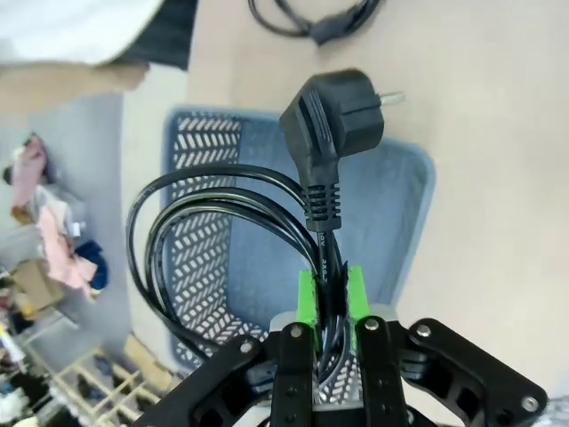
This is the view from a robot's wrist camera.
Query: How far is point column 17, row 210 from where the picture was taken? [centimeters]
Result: approximately 199.7cm
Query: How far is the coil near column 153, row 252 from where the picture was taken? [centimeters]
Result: approximately 18.0cm
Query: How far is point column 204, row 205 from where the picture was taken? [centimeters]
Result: approximately 16.1cm
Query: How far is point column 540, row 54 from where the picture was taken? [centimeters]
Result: approximately 22.3cm
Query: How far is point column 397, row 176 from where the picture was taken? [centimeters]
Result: approximately 31.9cm
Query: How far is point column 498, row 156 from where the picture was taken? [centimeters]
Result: approximately 27.5cm
